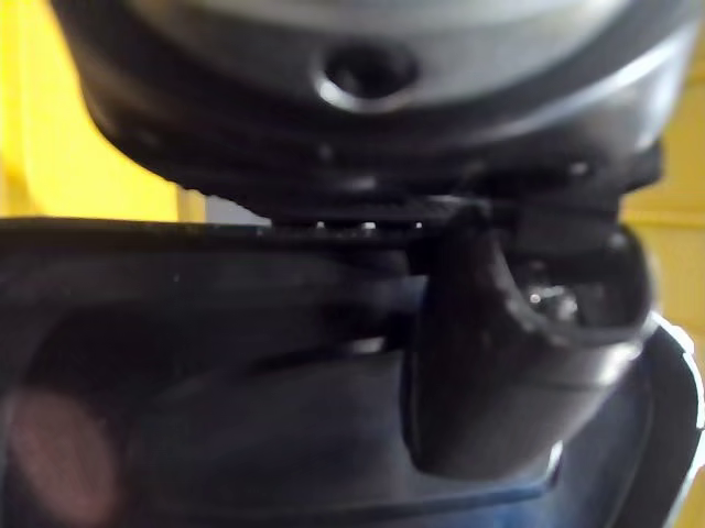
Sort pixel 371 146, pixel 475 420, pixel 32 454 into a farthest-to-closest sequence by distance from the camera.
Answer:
pixel 32 454 → pixel 475 420 → pixel 371 146

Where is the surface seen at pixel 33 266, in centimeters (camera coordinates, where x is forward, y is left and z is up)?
(8.7, 8.9, 0.4)

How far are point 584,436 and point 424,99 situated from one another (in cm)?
15.6

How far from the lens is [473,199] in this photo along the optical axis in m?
0.06

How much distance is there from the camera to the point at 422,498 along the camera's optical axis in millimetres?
119

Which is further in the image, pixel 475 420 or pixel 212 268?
pixel 212 268

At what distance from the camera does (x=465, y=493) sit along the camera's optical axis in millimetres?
125

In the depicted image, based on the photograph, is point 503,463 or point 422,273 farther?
point 422,273

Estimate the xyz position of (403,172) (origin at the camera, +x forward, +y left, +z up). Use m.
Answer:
(0.053, -0.006, 0.018)

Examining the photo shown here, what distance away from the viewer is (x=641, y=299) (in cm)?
4.7

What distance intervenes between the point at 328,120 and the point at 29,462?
0.12m

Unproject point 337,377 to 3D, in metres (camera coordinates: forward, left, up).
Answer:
(0.111, 0.010, -0.032)

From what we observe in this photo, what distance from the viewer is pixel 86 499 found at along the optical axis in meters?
0.10

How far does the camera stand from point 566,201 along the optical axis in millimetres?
53

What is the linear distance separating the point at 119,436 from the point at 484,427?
0.343 feet

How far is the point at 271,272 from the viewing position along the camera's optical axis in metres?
0.10

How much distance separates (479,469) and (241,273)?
82mm

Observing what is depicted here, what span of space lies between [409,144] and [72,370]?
0.11 m

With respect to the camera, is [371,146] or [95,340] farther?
[95,340]

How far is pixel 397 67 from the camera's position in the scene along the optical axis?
0.04m

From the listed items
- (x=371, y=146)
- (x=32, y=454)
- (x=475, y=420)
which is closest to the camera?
(x=371, y=146)

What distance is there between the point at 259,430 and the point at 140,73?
0.325 ft

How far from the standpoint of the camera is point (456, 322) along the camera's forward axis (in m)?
0.07
